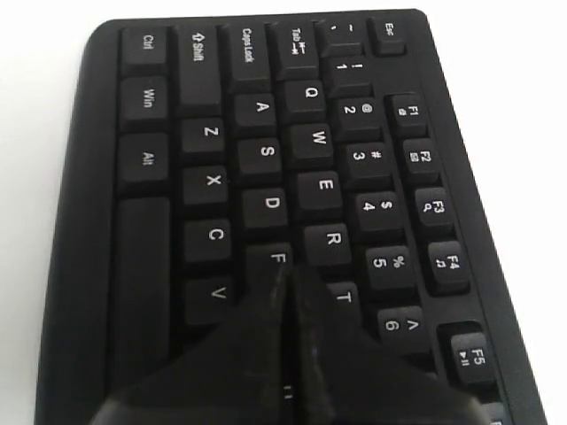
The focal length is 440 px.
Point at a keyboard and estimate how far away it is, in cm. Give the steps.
Pixel: (241, 143)
Opposite edges: (58, 217), (484, 217)
Size in the image = 484 - 58 = 426 px
Physical size ≈ 14.2 cm
Depth = focal length · physical size / size in the image = 440 · 14.2 / 426 = 14.7 cm
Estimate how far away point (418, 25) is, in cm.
18.1
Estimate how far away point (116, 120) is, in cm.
15.4
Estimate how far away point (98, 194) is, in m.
0.143
